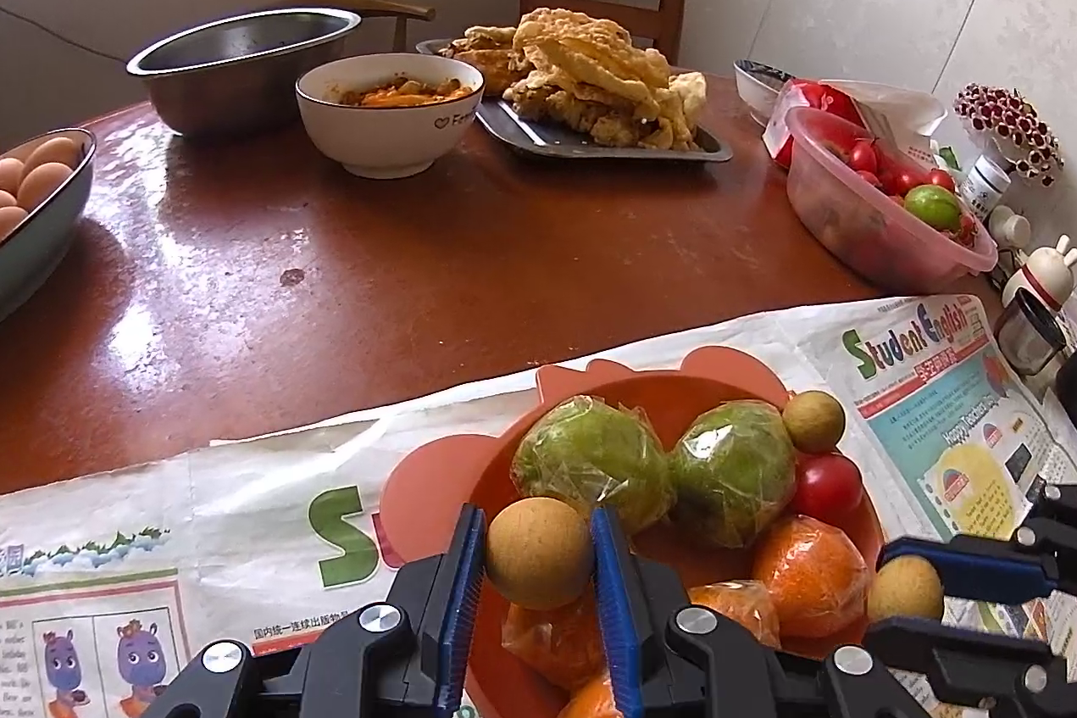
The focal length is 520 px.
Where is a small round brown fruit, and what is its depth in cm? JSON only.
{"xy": [537, 538], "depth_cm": 11.0}
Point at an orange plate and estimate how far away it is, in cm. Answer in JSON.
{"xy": [448, 473], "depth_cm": 14.9}
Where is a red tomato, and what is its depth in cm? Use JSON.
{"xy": [829, 485], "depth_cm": 15.8}
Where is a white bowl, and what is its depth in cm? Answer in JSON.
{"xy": [373, 141], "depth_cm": 24.9}
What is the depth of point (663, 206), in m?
0.322
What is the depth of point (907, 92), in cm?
33.7
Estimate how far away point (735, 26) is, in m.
0.852
